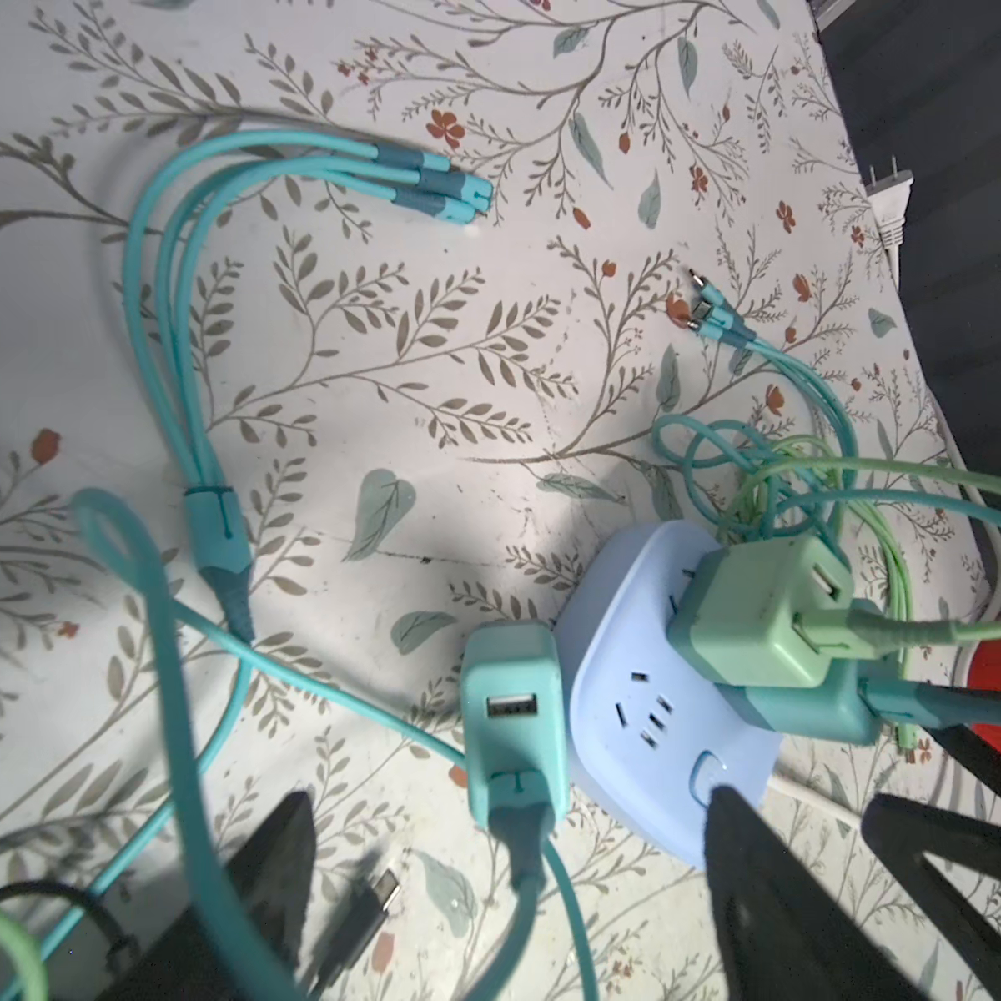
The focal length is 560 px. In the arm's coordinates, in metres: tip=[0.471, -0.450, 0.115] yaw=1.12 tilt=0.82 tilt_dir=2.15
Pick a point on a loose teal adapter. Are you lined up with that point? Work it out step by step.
Loose teal adapter: pixel (513, 710)
Spot straight below the gripper: (356, 736)
Error right in the picture ≈ 0.026 m
Error up in the picture ≈ 0.011 m
Picture right, in the arm's axes = (cos(yaw), sin(yaw)) = (cos(1.12), sin(1.12)) = (0.436, 0.900)
Picture up, in the arm's axes = (-sin(yaw), cos(yaw)) = (-0.900, 0.436)
Move = error right × picture right + error up × picture up = 0.026 × (0.436, 0.900) + 0.011 × (-0.900, 0.436) = (0.001, 0.028) m
Target = tip + move = (0.471, -0.450) + (0.001, 0.028) = (0.472, -0.422) m
Length of the move = √(0.001² + 0.028²) = 0.028 m
Lined up (within 0.02 m)? 0.028 ≥ 0.02, so no
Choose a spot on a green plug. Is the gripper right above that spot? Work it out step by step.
Green plug: pixel (757, 616)
Spot straight below the gripper: (356, 736)
Error right in the picture ≈ 0.098 m
Error up in the picture ≈ 0.033 m
Picture right, in the arm's axes = (cos(yaw), sin(yaw)) = (cos(1.12), sin(1.12)) = (0.436, 0.900)
Picture up, in the arm's axes = (-sin(yaw), cos(yaw)) = (-0.900, 0.436)
Move = error right × picture right + error up × picture up = 0.098 × (0.436, 0.900) + 0.033 × (-0.900, 0.436) = (0.013, 0.103) m
Target = tip + move = (0.471, -0.450) + (0.013, 0.103) = (0.484, -0.347) m
Length of the move = √(0.013² + 0.103²) = 0.104 m
Lined up (within 0.02 m)? 0.104 ≥ 0.02, so no
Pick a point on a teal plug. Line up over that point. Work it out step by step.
Teal plug: pixel (802, 710)
Spot straight below the gripper: (356, 736)
Error right in the picture ≈ 0.125 m
Error up in the picture ≈ 0.006 m
Picture right, in the arm's axes = (cos(yaw), sin(yaw)) = (cos(1.12), sin(1.12)) = (0.436, 0.900)
Picture up, in the arm's axes = (-sin(yaw), cos(yaw)) = (-0.900, 0.436)
Move = error right × picture right + error up × picture up = 0.125 × (0.436, 0.900) + 0.006 × (-0.900, 0.436) = (0.049, 0.115) m
Target = tip + move = (0.471, -0.450) + (0.049, 0.115) = (0.520, -0.335) m
Length of the move = √(0.049² + 0.115²) = 0.125 m
Lined up already (within 0.02 m)? 0.125 ≥ 0.02, so no
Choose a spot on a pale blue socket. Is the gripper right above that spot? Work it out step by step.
Pale blue socket: pixel (626, 668)
Spot straight below the gripper: (356, 736)
Error right in the picture ≈ 0.080 m
Error up in the picture ≈ 0.018 m
Picture right, in the arm's axes = (cos(yaw), sin(yaw)) = (cos(1.12), sin(1.12)) = (0.436, 0.900)
Picture up, in the arm's axes = (-sin(yaw), cos(yaw)) = (-0.900, 0.436)
Move = error right × picture right + error up × picture up = 0.080 × (0.436, 0.900) + 0.018 × (-0.900, 0.436) = (0.019, 0.080) m
Target = tip + move = (0.471, -0.450) + (0.019, 0.080) = (0.490, -0.370) m
Length of the move = √(0.019² + 0.080²) = 0.082 m
Lined up (within 0.02 m)? 0.082 ≥ 0.02, so no
